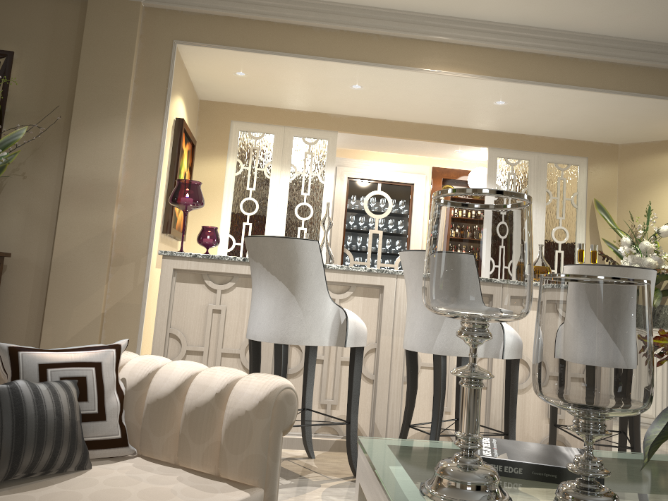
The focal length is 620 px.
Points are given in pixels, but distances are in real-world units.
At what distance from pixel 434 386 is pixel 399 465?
16.9ft

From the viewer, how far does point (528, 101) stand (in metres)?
4.00

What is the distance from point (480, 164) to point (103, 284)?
4.17m

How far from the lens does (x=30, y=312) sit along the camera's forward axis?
334 cm

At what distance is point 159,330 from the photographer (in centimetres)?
296

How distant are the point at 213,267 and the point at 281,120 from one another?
1935 mm

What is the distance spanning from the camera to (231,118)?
4574 mm

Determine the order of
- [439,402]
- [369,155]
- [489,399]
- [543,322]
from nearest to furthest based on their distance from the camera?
[543,322] → [439,402] → [489,399] → [369,155]

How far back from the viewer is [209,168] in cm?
454

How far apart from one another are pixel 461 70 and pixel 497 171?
1.31 m

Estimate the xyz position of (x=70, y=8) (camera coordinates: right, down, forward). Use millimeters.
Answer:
(-1475, -1357, 3445)

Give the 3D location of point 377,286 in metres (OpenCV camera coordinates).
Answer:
(0.22, 0.18, 3.08)

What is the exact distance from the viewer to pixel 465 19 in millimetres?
3585

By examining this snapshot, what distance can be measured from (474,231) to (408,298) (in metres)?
1.31

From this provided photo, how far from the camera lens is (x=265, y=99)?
4.43 m

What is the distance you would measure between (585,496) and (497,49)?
2.96 meters

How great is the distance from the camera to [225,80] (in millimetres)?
4081

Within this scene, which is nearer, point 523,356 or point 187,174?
point 523,356

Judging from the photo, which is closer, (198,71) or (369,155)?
(198,71)

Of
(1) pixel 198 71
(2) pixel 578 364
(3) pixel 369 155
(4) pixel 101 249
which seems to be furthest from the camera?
(3) pixel 369 155

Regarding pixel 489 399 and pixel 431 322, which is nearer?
pixel 431 322

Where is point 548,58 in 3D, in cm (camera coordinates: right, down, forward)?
(129, -116, 368)

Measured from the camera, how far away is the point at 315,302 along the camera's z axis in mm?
2442
